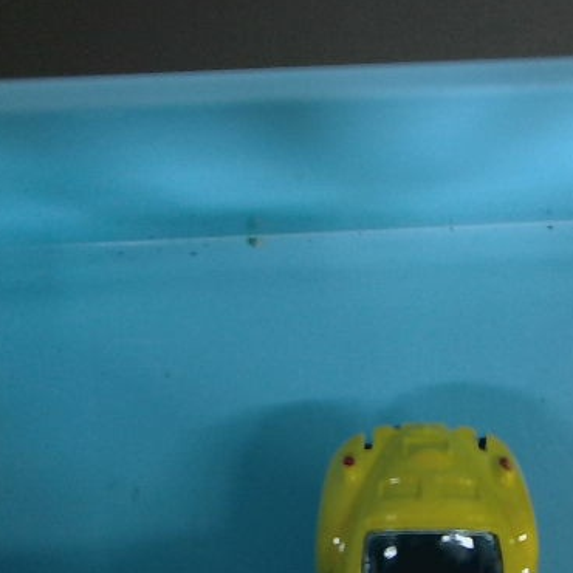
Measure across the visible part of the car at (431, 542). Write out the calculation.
True size ≈ 4.5 cm
Edges: (316, 542), (538, 542)
Size in pixels = 538 − 316 = 222 px
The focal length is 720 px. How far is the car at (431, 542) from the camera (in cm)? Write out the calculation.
Depth = focal length × true size / size in pixels = 720 × 4.5 / 222 = 14.6 cm
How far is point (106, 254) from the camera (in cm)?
19.5
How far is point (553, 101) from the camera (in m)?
0.101
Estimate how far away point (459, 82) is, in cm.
9.6
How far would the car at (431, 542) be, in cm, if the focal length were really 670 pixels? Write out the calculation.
Depth = focal length × true size / size in pixels = 670 × 4.5 / 222 = 13.6 cm
